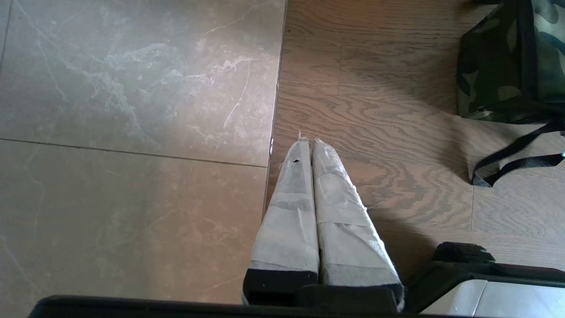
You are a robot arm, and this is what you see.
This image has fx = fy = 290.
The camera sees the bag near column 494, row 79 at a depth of 19.8 in.
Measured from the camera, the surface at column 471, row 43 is 22.6 in away.
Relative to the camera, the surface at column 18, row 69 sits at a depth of 24.3 in.
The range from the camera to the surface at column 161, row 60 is 24.1 in.
